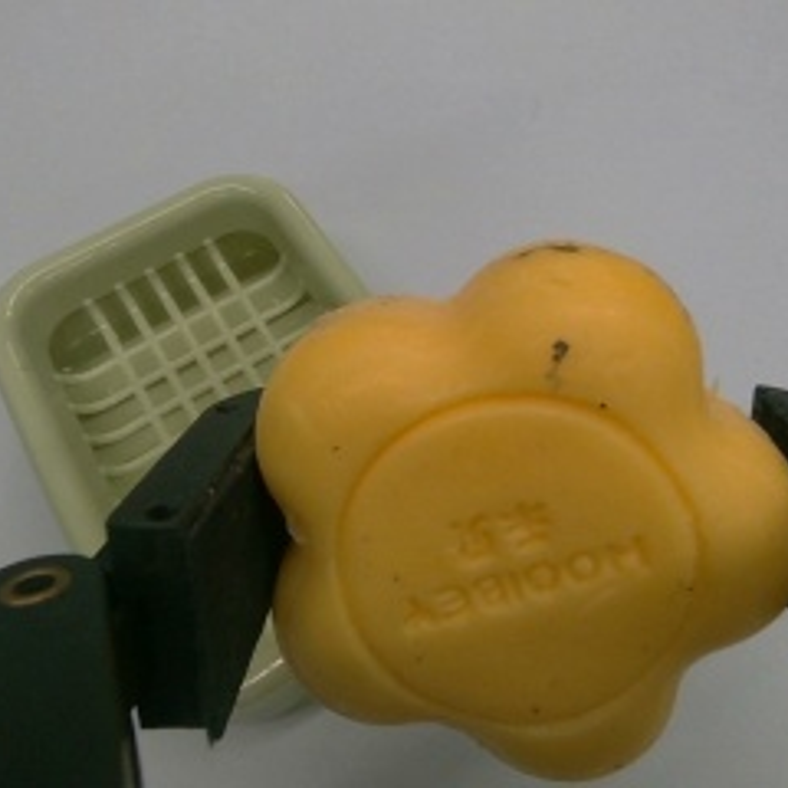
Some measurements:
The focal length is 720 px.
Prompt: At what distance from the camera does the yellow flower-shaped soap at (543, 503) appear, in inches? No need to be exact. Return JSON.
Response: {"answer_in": 3}

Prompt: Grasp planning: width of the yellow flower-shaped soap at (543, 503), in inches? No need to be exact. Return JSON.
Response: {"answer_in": 2}

